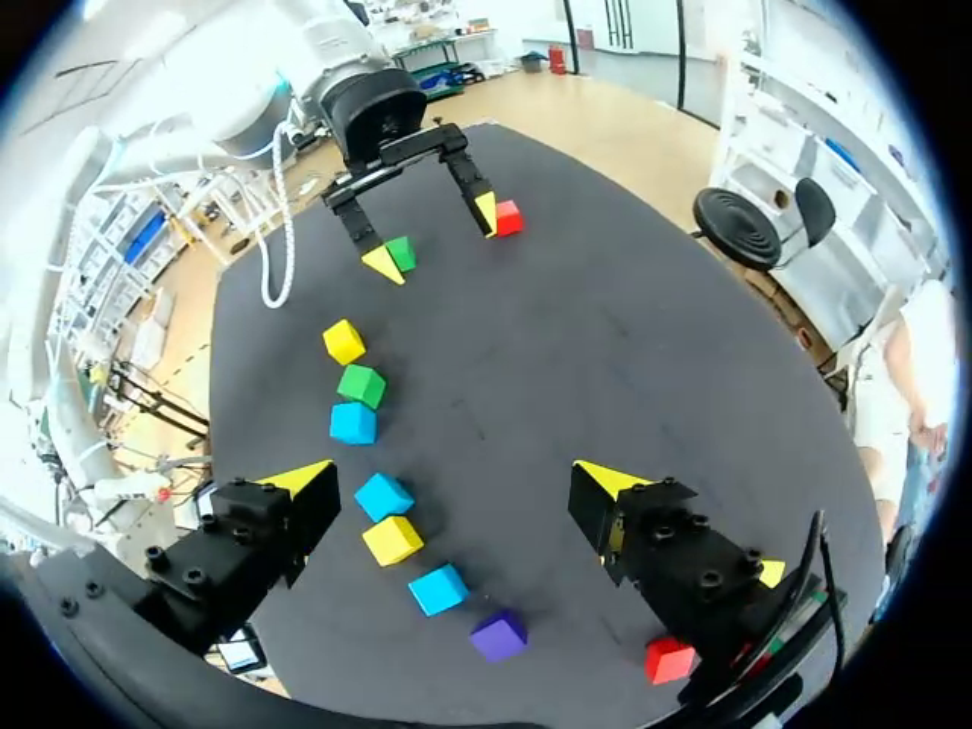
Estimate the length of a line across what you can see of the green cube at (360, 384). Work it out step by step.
Physical size: about 4.3 cm
Endpoints: (341, 376), (384, 394)
Size in pixels = sqrt((384 - 341)^2 + (394 - 376)^2) = 47 px
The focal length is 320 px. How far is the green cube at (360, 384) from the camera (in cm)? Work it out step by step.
Distance = focal length * physical size / size in pixels = 320 * 4.3 / 47 = 29.3 cm
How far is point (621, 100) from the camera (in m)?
2.180
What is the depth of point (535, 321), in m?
0.304
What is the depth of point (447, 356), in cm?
30.7
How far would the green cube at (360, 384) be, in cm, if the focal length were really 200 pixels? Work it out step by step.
Distance = focal length * physical size / size in pixels = 200 * 4.3 / 47 = 18.3 cm
